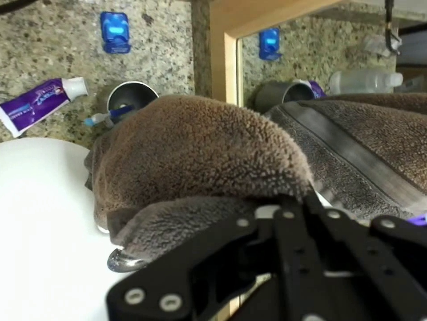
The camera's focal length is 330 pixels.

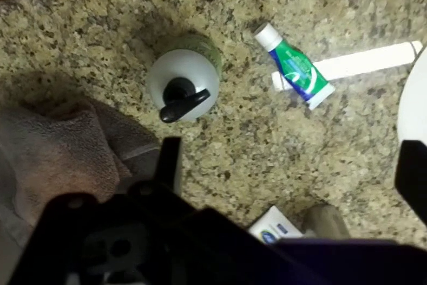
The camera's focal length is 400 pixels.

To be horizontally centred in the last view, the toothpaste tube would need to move left.
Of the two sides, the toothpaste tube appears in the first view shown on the left.
